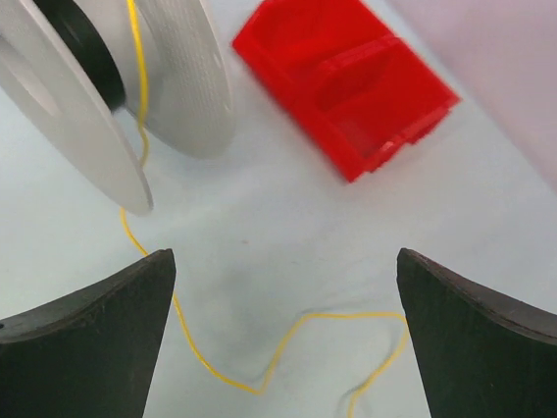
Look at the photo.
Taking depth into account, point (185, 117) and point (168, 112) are 1.8 centimetres apart.
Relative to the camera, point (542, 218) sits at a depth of 52.7 centimetres.
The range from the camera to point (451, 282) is 10.4 centimetres.
